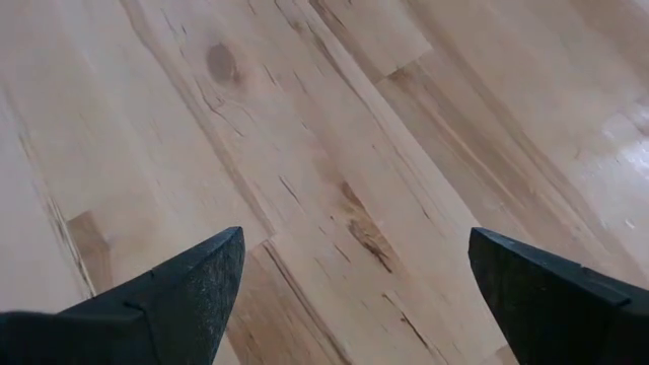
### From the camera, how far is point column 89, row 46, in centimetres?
I'd estimate 19.5 cm.

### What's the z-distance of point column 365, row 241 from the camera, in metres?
0.164 m.

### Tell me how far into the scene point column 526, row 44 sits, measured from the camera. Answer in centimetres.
Close to 19.2 cm.

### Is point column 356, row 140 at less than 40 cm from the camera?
Yes.

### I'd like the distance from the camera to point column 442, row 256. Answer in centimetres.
The camera is 16.2 cm from point column 442, row 256.

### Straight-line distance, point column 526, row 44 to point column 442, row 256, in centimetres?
Roughly 13.5 cm.

